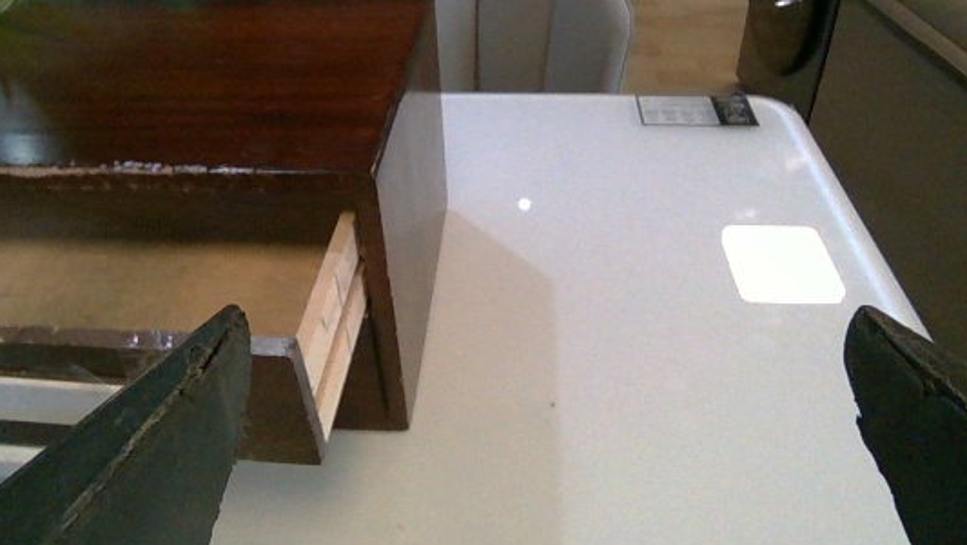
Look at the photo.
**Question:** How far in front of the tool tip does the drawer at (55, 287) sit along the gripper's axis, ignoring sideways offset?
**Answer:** Approximately 255 mm.

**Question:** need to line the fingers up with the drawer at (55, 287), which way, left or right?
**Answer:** Left.

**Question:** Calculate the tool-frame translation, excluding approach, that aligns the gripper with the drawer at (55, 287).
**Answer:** Left: 263 mm and down: 204 mm.

